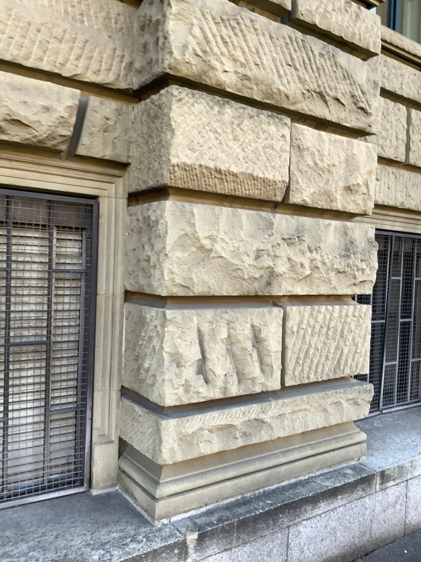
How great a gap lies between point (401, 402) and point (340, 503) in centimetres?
194

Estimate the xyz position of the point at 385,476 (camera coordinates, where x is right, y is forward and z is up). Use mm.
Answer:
(1092, 2978, -1219)

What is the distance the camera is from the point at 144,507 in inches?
89.9

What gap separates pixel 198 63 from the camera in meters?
2.22

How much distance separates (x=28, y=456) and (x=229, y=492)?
1.06 metres

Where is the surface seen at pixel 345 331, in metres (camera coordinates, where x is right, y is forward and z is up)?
(0.84, 2.95, -0.31)

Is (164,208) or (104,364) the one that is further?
(104,364)

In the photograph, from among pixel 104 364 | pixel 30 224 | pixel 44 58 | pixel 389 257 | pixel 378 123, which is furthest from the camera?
pixel 389 257

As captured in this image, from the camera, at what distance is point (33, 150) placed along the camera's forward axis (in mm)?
2193

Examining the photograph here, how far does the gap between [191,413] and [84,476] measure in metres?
0.78

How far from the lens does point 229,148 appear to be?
7.58 ft

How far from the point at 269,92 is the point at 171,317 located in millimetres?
1296

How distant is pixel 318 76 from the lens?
2676 mm

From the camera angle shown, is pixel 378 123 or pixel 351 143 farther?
pixel 378 123

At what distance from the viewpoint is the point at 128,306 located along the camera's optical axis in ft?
8.00

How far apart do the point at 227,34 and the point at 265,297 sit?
1325mm

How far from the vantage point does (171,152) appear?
2.16 metres

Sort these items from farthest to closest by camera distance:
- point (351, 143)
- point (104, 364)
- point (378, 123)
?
point (378, 123) → point (351, 143) → point (104, 364)

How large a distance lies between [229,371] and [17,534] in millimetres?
1179

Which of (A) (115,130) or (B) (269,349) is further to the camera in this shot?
(B) (269,349)

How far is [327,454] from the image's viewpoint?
9.48 feet

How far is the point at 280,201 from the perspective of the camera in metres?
2.60

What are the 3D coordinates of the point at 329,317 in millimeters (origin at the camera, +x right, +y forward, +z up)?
(715, 2850, -221)
